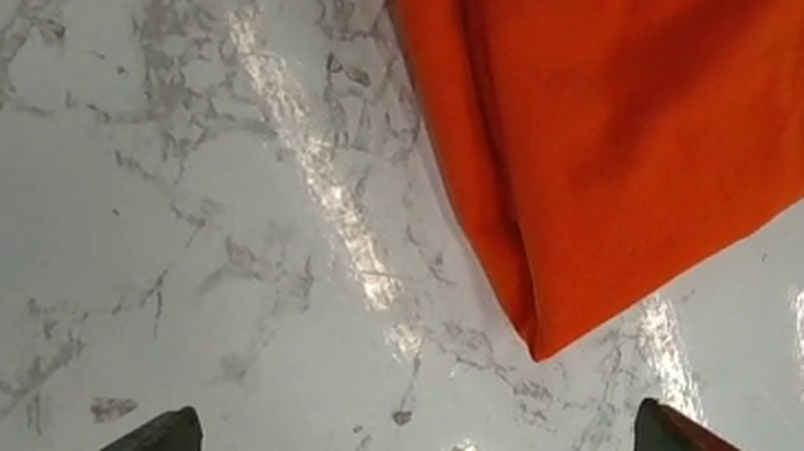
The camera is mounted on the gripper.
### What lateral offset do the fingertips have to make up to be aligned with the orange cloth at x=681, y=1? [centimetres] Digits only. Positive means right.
7.1

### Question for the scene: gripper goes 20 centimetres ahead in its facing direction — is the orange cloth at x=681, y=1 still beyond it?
No.

